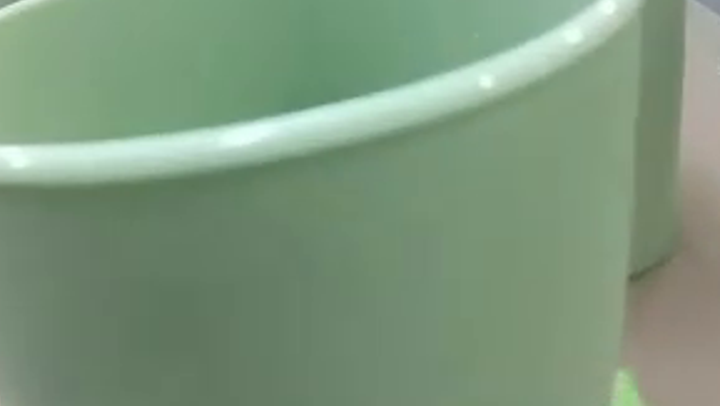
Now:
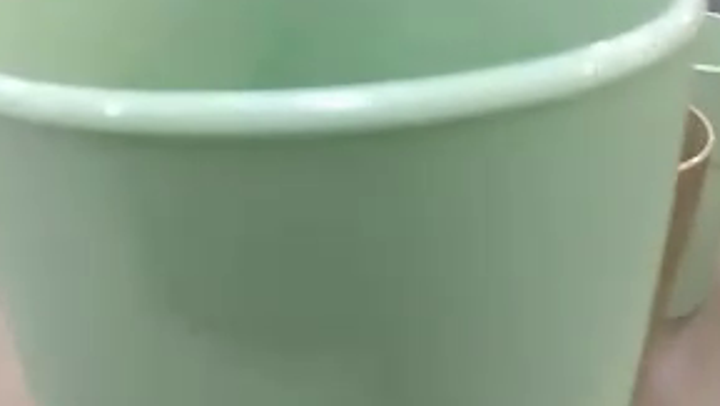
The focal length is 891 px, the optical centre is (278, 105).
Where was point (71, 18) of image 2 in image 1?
moved
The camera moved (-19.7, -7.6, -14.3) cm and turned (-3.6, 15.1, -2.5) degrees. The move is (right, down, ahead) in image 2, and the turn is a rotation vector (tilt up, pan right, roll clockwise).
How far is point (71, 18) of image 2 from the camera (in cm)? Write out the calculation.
Match in image 1: it moved, so can't triangulate
Depth by eye ≈ 11.0 cm
